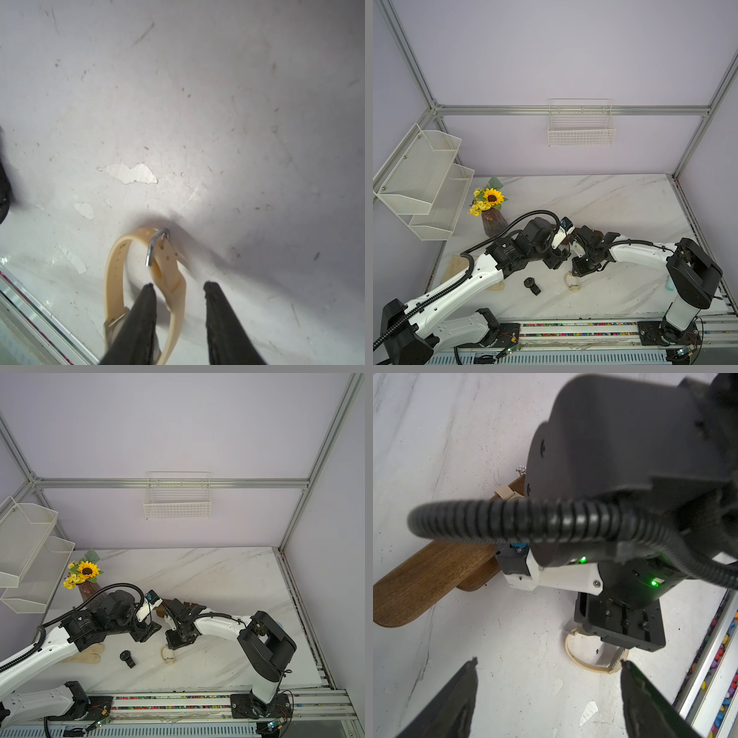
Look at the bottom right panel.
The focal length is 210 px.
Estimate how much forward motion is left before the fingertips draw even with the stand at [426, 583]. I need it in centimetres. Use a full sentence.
Only counting the approach direction, the stand at [426, 583] is forward of the fingertip plane by 11.5 centimetres.
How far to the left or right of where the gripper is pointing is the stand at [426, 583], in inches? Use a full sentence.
The arm's lateral step to align the jaws with the stand at [426, 583] is 5.0 inches left.
